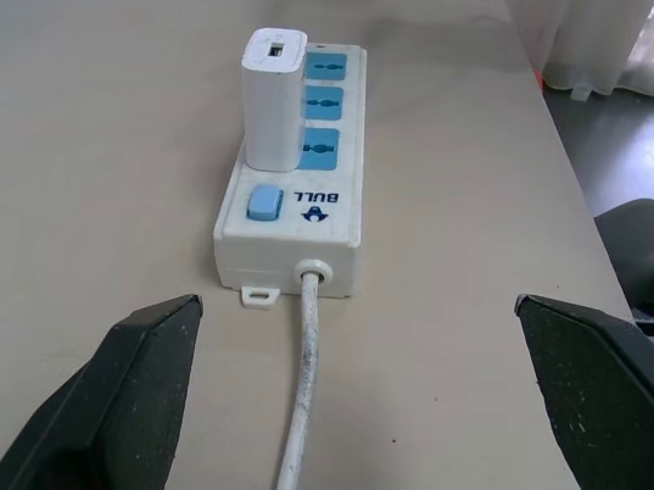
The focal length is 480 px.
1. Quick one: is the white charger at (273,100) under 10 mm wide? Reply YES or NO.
NO
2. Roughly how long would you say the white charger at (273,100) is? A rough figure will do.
55 mm
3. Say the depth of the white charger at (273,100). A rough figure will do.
178 mm
